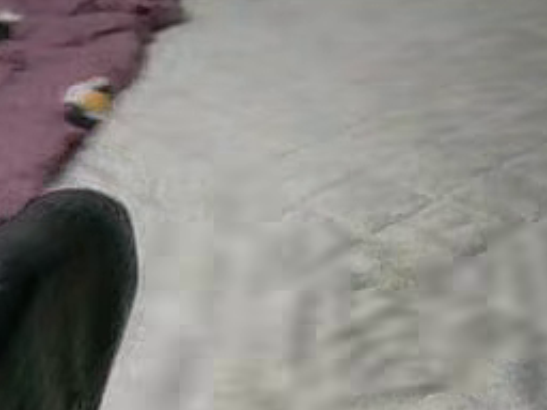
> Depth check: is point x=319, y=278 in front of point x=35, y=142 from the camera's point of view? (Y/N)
Y.
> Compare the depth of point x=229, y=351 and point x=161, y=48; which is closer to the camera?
Point x=229, y=351.
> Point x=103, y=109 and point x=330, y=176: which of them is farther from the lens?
Point x=103, y=109.
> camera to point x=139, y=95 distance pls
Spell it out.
Forty-five inches.
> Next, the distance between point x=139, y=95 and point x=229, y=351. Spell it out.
Twenty-one inches.
